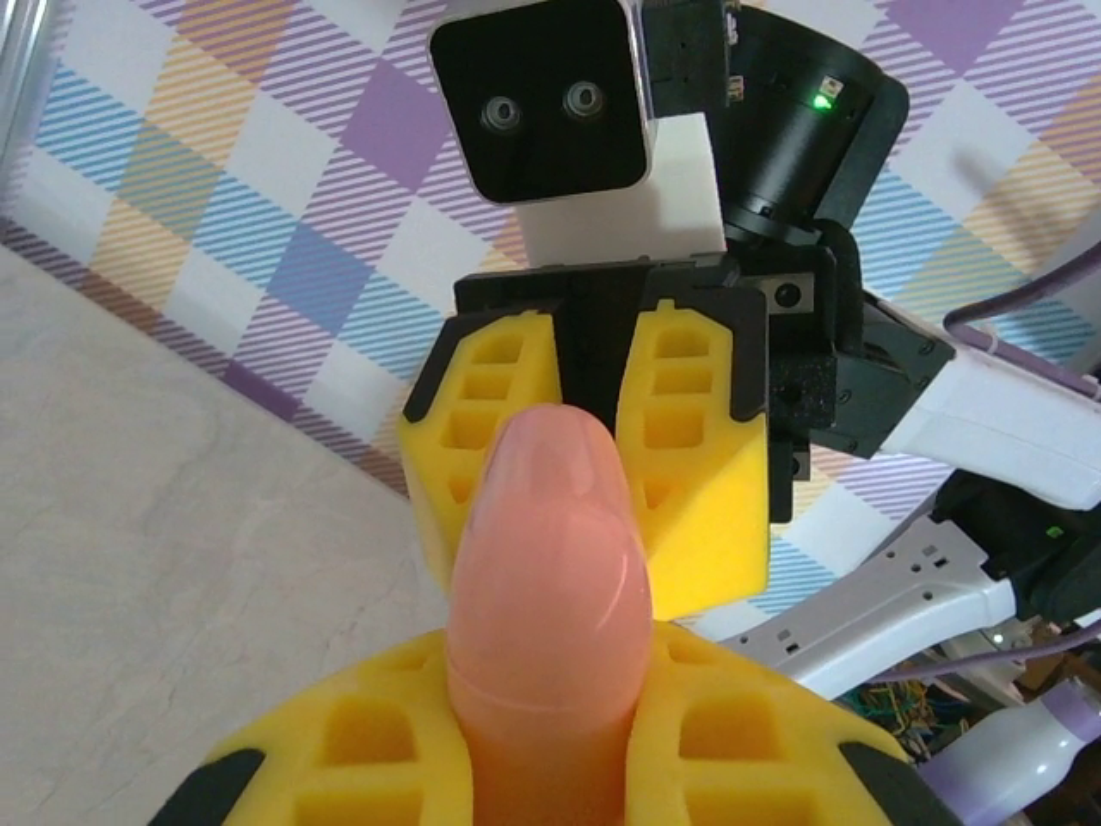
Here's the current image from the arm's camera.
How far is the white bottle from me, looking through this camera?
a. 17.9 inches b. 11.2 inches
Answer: a
